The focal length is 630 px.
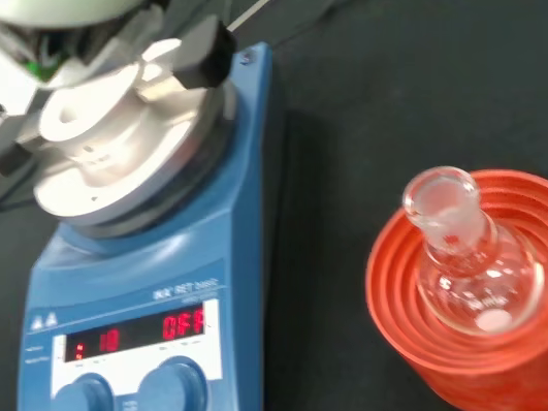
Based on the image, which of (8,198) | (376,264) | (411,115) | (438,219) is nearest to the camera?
(438,219)

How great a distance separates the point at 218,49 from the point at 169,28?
346mm

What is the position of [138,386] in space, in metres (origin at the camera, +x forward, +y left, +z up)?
(0.317, 0.067, -0.091)

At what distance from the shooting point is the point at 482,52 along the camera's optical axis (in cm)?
39.5

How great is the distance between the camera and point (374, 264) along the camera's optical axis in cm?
28.6

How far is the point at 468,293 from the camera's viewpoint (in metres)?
0.251

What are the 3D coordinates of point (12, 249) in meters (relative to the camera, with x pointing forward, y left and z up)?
(0.568, 0.233, -0.039)

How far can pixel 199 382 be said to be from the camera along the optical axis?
0.310 metres

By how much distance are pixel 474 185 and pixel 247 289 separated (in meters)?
0.143

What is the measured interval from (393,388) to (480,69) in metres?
0.204

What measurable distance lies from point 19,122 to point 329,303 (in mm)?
241

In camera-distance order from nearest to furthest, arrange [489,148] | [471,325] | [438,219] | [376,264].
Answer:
[438,219] → [471,325] → [376,264] → [489,148]

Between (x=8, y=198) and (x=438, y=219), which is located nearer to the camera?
(x=438, y=219)

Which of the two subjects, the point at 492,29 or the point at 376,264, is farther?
the point at 492,29

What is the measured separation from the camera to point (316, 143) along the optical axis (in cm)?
43.0

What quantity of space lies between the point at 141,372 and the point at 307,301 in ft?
0.318

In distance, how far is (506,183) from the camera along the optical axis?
0.277 meters

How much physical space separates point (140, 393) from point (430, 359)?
0.148 m

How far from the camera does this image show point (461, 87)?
1.271 ft

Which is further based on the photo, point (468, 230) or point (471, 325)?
point (471, 325)

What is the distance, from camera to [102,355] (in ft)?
1.150

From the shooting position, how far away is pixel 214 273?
1.078ft

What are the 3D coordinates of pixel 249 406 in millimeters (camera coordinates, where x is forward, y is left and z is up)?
(303, 12, -96)
